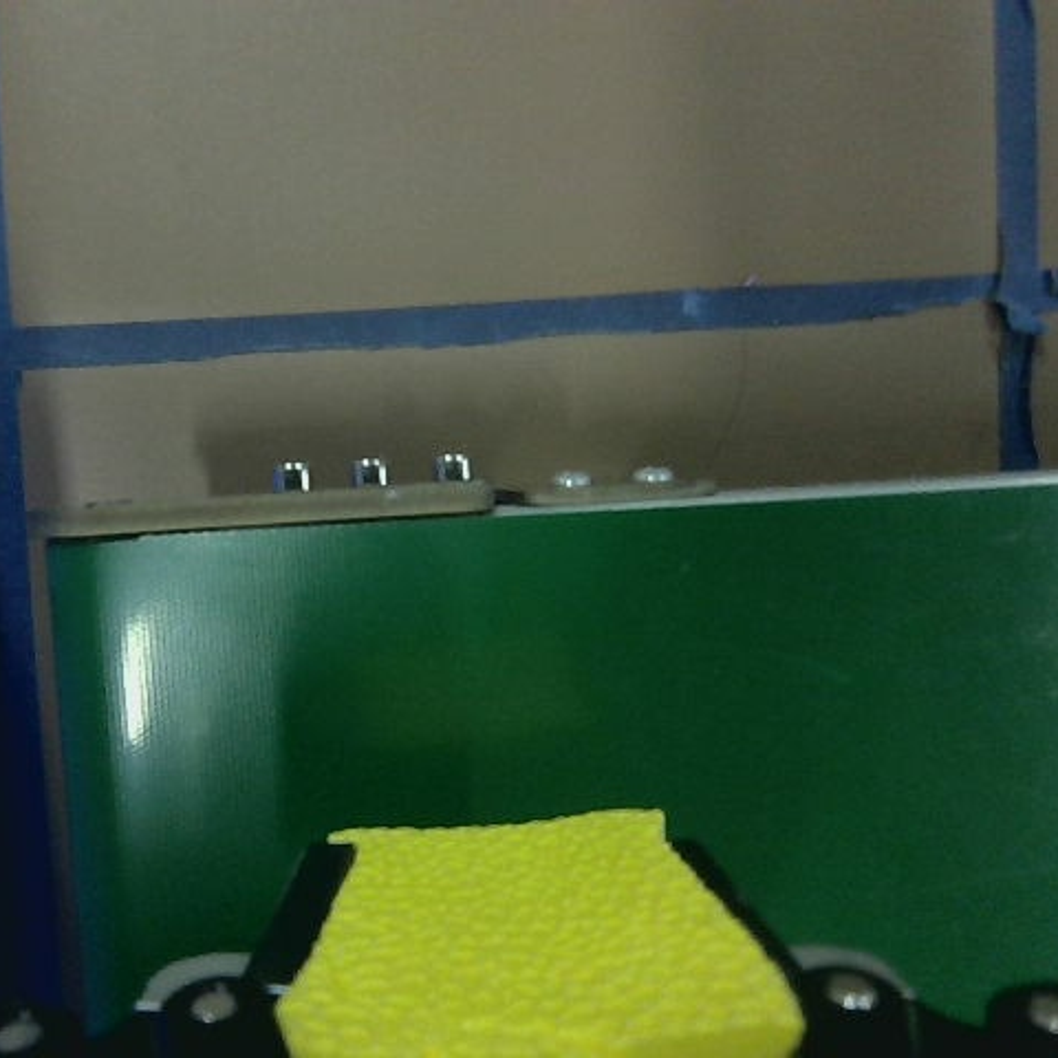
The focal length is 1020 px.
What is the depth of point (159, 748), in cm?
17.1
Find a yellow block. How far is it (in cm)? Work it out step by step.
Pixel: (558, 937)
Edge pixels: (320, 934), (750, 934)
Size in pixels = 750 - 320 = 430 px
Physical size ~ 5.3 cm
Distance = focal length * physical size / size in pixels = 1020 * 5.3 / 430 = 12.6 cm
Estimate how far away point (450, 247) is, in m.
0.238
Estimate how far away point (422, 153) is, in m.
0.237
